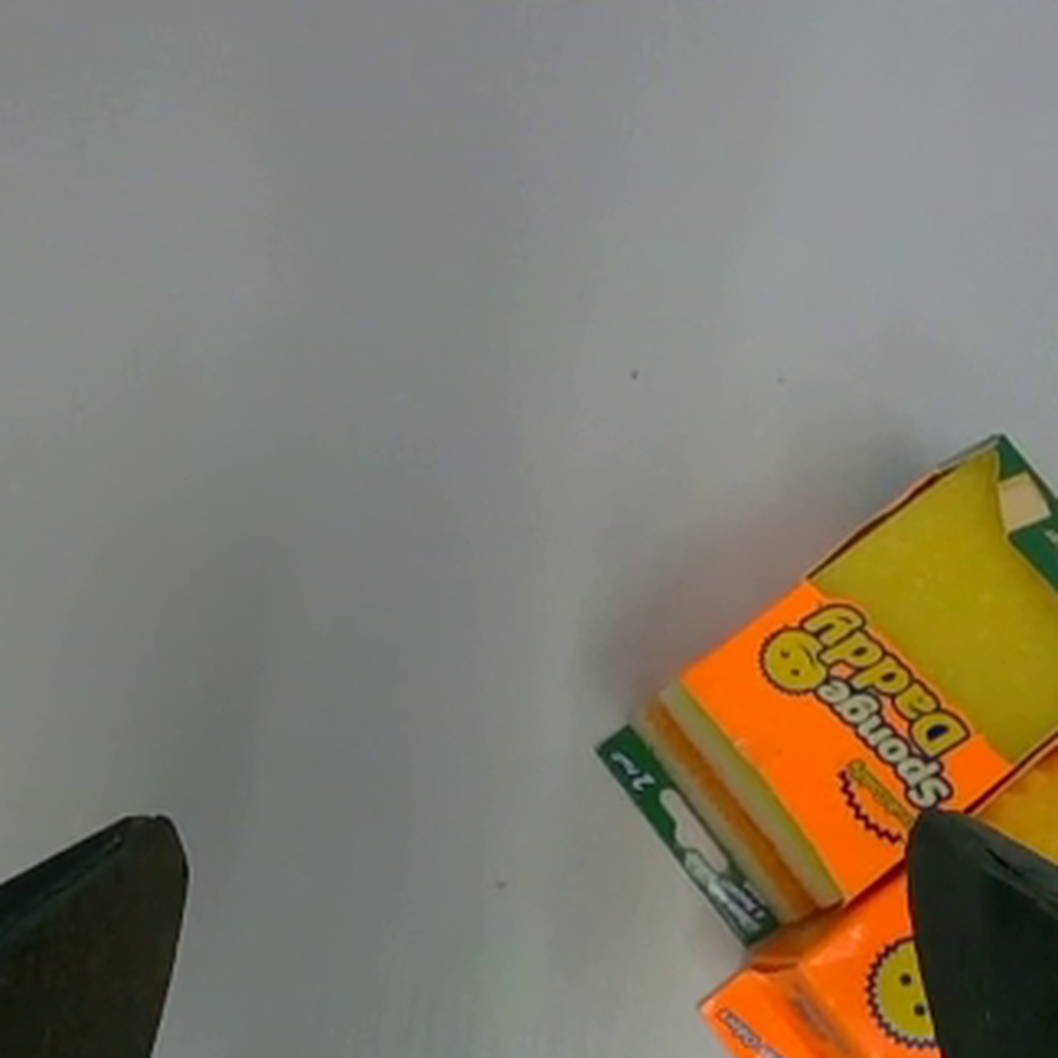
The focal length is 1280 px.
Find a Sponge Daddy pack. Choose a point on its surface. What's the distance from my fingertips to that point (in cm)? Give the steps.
Where the fingertips would meet: at (540, 849), depth: about 14.9 cm
Sponge Daddy pack: at (968, 618), depth: about 32.6 cm
Ahead = object depth - fingertip depth = 32.6 - 14.9 = 17.7 cm
Right of the fingertips: about 11.0 cm
Down from the fingertips: about -3.6 cm
Straight-line distance = sqrt(ahead^2 + right^2 + down^2) = sqrt(17.7^2 + 11.0^2 + (-3.6)^2) = 21.1 cm
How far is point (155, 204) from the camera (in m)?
0.370
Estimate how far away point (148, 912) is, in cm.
13.8
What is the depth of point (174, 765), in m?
0.340
